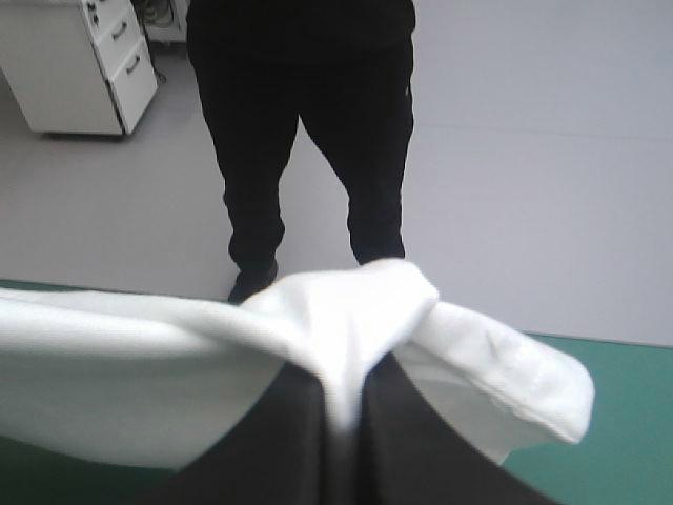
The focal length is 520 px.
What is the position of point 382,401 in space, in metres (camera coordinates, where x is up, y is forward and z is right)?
(-0.029, 0.086, 0.008)

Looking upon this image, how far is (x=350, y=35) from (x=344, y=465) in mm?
697

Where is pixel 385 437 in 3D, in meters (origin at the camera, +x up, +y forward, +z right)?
(-0.030, 0.076, 0.007)

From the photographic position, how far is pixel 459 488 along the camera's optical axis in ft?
0.20

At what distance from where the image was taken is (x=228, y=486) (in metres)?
0.06

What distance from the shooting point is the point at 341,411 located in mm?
90

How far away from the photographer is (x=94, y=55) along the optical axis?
169.7 centimetres

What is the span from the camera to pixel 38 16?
1.61 meters

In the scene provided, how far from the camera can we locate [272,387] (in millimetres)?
91

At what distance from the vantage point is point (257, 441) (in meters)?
0.07

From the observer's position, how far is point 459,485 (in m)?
0.06

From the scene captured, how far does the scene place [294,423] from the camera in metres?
0.08

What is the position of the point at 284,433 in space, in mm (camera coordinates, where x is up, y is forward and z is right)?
(-30, 76, -7)
